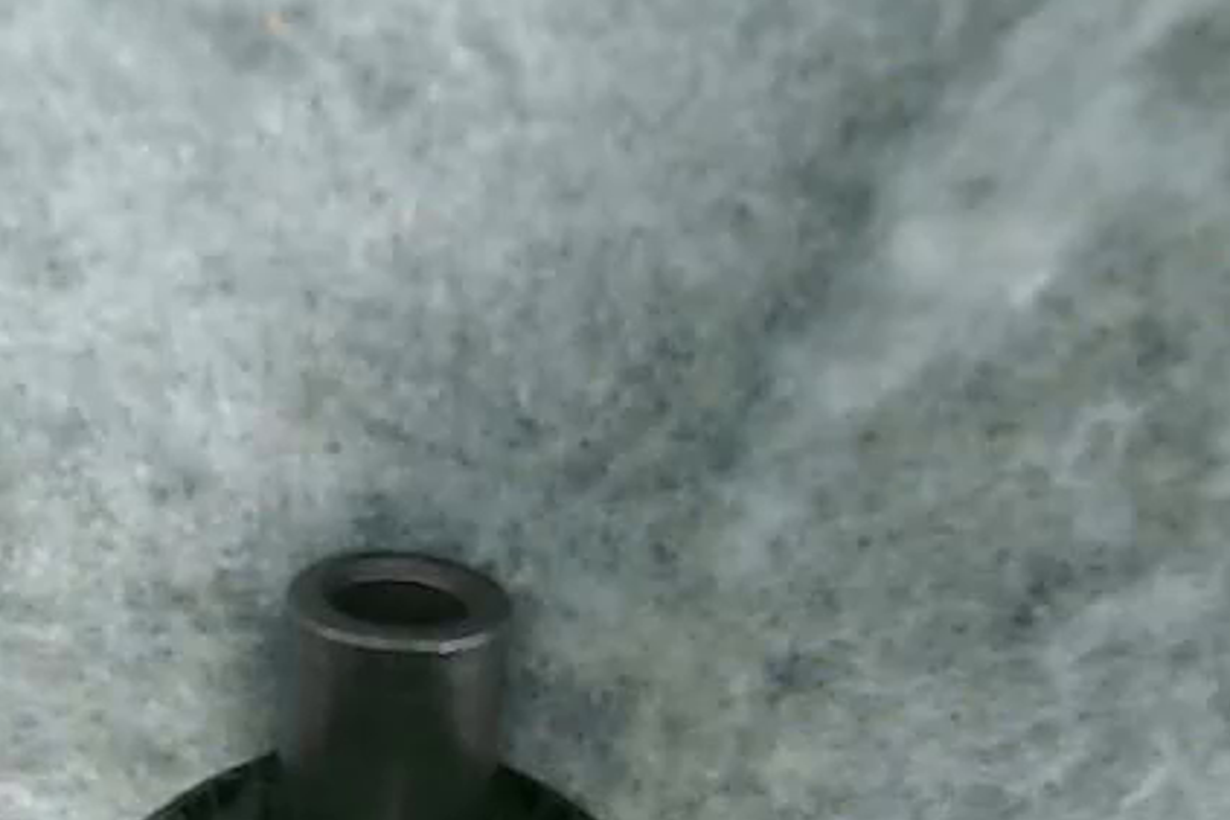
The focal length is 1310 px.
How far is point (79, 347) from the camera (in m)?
0.106
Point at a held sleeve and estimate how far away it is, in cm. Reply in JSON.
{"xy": [396, 664], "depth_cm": 9.9}
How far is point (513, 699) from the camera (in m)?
0.117
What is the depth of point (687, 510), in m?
0.110
